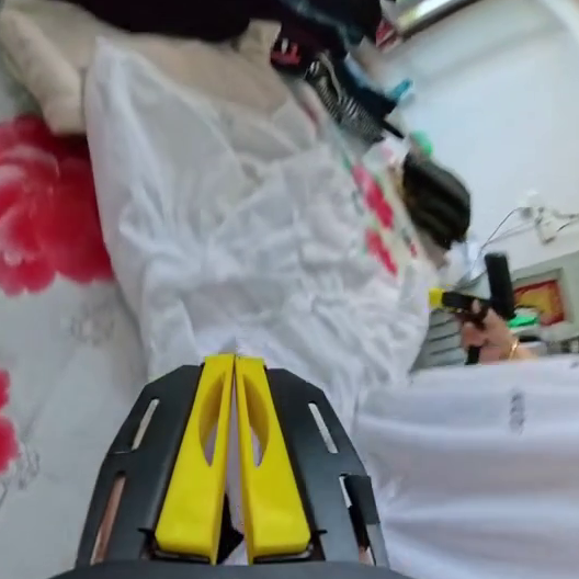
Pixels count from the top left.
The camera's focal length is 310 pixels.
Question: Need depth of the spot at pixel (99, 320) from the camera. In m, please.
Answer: Roughly 0.213 m

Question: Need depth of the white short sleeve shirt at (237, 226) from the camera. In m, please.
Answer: Roughly 0.341 m

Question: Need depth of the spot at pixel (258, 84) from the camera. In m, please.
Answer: Roughly 0.505 m

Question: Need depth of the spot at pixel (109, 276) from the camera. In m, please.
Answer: Roughly 0.233 m

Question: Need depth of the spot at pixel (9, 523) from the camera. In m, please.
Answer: Roughly 0.100 m

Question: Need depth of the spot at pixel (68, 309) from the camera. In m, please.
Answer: Roughly 0.197 m

